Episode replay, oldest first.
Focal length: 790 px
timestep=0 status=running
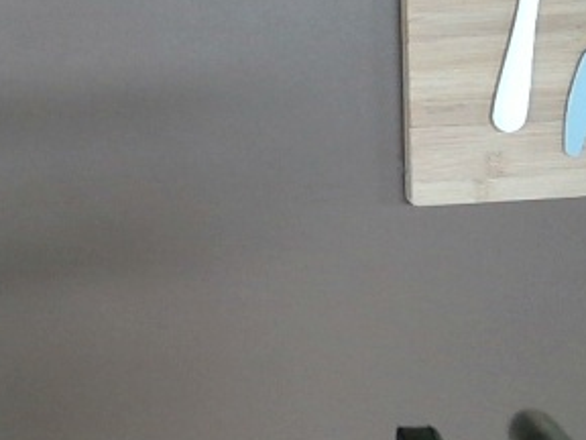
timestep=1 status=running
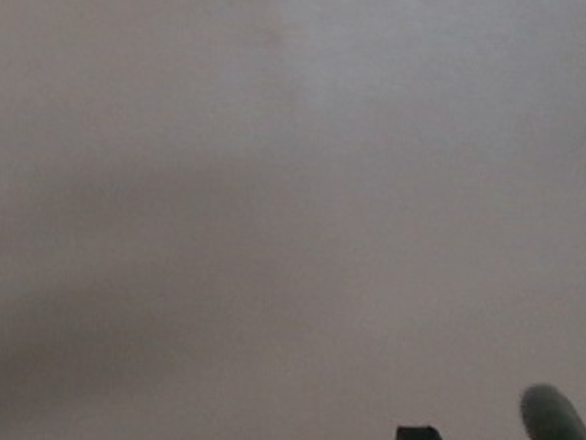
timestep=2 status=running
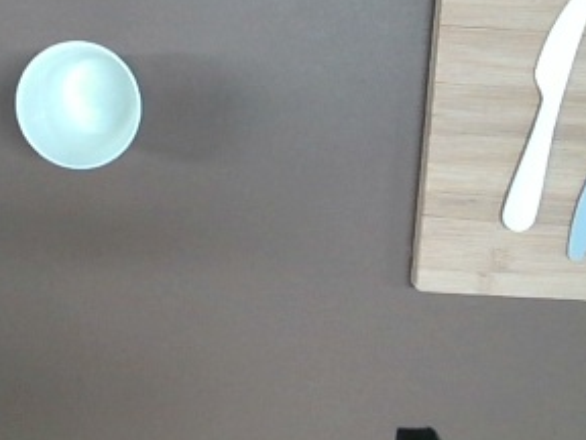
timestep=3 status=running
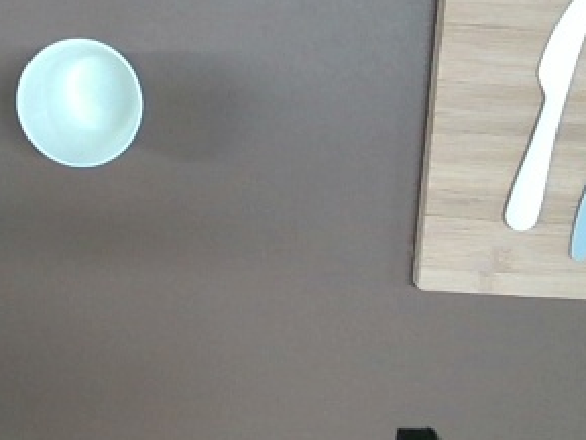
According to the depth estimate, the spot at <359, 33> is 0.539 m from the camera.
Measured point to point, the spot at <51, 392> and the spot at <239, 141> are 0.231 m apart.
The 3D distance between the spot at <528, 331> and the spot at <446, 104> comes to 0.180 m.
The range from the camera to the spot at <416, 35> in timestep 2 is 0.545 m.
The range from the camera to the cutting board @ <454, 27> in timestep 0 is 0.516 m.
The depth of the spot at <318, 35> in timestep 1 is 0.481 m.
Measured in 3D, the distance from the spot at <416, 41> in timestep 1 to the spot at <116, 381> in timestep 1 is 0.285 m.
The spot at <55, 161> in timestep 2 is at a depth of 0.490 m.
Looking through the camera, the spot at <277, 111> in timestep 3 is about 0.546 m away.
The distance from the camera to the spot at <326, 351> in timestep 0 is 0.580 m.
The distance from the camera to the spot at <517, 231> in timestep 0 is 0.571 m.
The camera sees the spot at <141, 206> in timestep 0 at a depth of 0.541 m.
